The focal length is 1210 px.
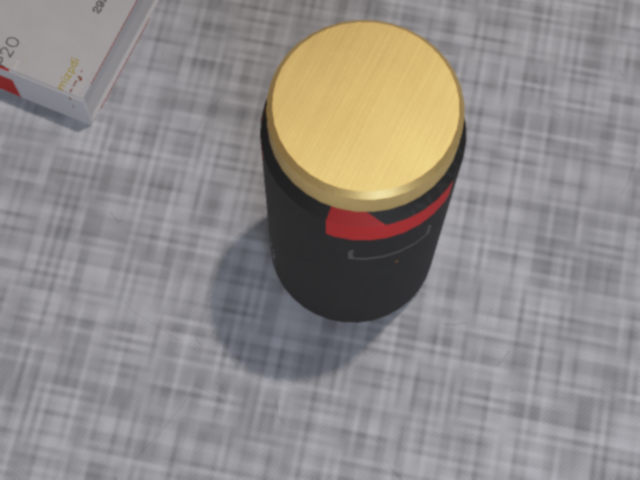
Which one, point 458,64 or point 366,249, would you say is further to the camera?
point 458,64

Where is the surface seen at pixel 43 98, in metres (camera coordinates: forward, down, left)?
(0.548, -0.064, 0.125)

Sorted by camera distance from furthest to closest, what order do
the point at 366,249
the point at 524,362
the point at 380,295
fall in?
the point at 524,362
the point at 380,295
the point at 366,249

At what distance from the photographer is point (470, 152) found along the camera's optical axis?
55.2 centimetres

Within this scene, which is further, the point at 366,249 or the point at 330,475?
the point at 330,475

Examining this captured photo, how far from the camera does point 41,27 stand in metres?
0.541

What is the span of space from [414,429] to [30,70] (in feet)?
0.750

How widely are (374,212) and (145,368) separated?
15.9 cm

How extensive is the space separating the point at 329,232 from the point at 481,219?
14.2 cm

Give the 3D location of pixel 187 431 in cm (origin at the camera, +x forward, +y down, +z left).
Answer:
(50.8, 8.0, 5.5)

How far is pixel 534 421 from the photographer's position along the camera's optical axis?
511 mm

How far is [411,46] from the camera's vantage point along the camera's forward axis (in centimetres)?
40.6

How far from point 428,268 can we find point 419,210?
10.4cm

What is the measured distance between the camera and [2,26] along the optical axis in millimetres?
541

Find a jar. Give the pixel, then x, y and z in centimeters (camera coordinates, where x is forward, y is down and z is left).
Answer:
[359,166], at (39.2, -2.4, -1.3)

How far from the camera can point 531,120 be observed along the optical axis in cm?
55.7

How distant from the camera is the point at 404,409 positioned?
1.680 feet

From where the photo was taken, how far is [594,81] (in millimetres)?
564
